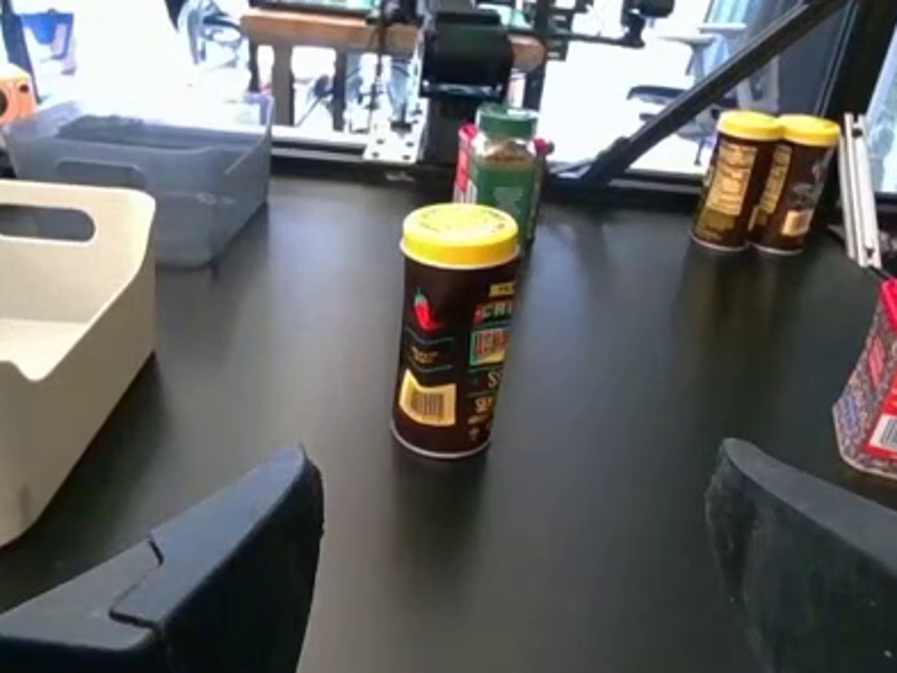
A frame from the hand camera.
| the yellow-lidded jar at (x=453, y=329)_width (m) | 0.049 |
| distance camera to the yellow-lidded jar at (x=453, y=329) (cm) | 32.6 |
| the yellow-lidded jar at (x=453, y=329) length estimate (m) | 0.124 |
